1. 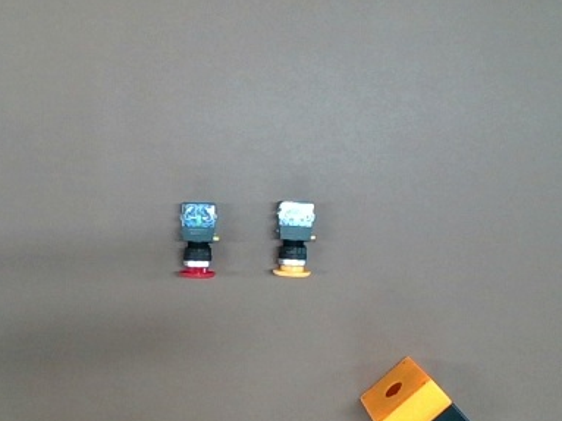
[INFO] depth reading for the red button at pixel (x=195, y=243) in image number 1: 0.58 m
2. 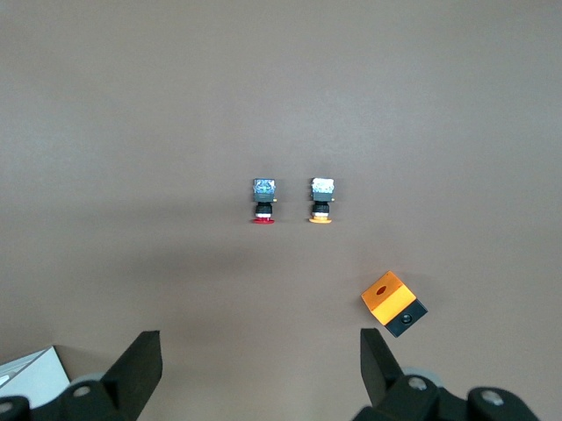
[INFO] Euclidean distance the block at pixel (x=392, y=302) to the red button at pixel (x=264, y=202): 0.27 m
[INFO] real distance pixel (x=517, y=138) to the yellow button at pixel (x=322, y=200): 0.36 m
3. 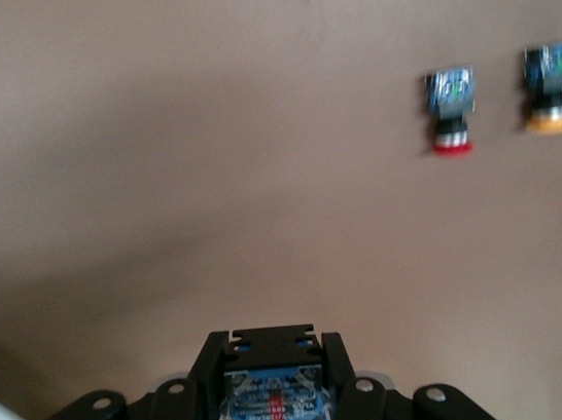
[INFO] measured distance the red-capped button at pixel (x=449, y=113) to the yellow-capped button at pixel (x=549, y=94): 0.10 m
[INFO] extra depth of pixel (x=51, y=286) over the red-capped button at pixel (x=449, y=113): 0.06 m
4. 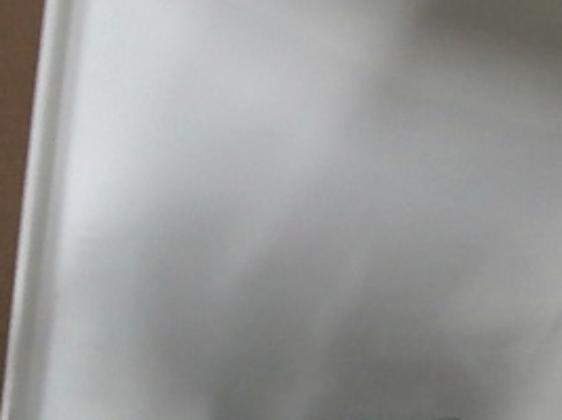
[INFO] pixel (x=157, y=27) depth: 0.16 m
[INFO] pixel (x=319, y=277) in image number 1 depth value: 0.61 m
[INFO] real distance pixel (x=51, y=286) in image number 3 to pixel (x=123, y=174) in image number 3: 0.14 m
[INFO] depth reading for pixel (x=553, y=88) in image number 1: 0.62 m
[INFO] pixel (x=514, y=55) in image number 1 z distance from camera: 0.62 m
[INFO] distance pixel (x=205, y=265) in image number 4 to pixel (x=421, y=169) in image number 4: 0.05 m
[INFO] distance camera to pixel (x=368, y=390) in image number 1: 0.62 m
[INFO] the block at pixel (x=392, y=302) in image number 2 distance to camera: 0.56 m
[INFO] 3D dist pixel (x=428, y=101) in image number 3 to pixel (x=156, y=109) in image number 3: 0.25 m
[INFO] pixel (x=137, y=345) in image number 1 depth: 0.60 m
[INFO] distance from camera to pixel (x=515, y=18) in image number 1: 0.61 m
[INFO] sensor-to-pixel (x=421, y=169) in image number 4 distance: 0.18 m
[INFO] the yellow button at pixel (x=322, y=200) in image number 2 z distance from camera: 0.58 m
